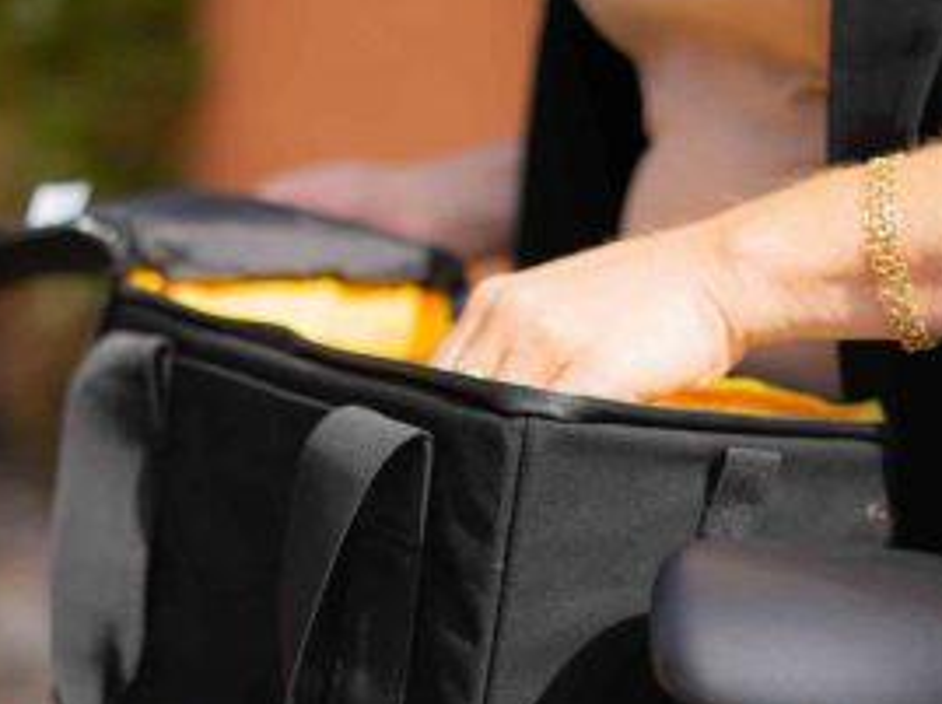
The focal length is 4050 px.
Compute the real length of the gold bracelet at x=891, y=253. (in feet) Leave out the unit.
0.2
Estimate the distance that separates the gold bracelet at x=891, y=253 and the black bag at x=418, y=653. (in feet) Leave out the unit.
0.7
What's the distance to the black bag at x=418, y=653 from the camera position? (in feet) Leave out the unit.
4.7
